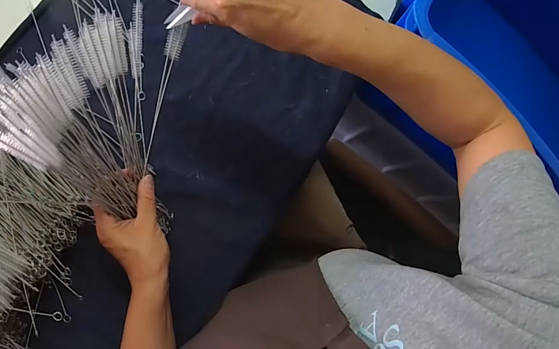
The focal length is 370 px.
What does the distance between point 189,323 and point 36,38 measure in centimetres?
44.9

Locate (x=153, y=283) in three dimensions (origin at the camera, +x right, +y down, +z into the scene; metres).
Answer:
(-0.121, 0.109, 0.337)

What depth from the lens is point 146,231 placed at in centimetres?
34.8

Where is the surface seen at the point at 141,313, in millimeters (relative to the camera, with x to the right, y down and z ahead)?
(-133, 142, 335)

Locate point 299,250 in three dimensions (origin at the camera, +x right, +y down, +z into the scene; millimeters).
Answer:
(28, 99, 482)

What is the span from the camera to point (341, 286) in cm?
29.1

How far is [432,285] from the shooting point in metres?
0.235

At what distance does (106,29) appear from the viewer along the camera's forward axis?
0.429m

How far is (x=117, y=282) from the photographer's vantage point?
41.5 cm

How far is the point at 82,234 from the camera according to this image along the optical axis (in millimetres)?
406

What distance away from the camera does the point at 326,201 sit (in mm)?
560

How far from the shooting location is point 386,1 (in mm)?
482

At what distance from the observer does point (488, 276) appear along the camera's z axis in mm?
217
